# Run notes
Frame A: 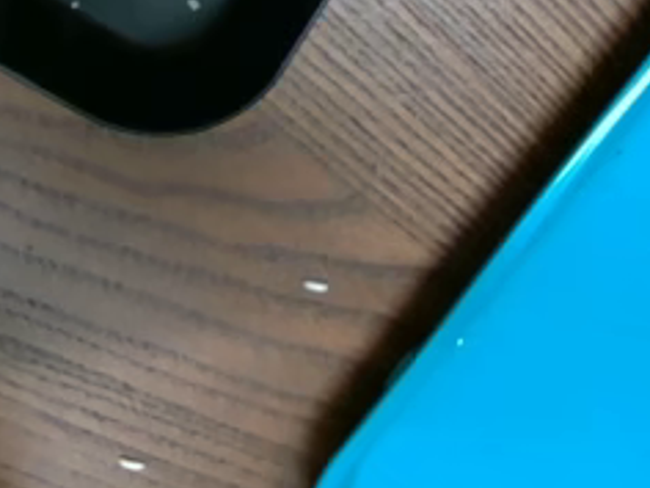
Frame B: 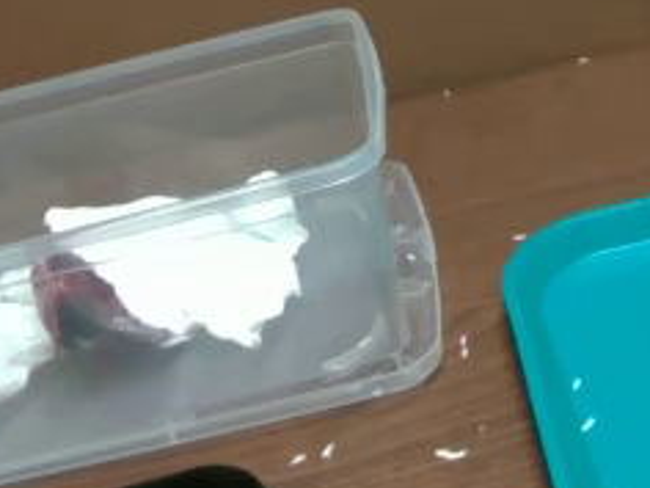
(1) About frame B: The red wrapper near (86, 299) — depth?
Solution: ~35.8 cm.
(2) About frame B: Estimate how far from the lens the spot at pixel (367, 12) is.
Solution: ~59.4 cm.
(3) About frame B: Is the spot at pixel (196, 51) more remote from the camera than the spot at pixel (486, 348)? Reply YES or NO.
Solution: YES.
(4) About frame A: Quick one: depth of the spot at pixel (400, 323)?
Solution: ~23.5 cm.
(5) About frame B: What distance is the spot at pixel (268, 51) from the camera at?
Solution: ~46.3 cm.
